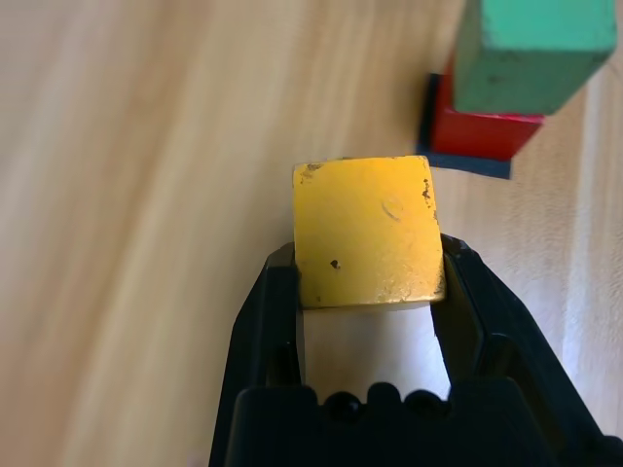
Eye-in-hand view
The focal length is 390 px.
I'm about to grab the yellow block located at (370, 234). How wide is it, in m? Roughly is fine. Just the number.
0.04
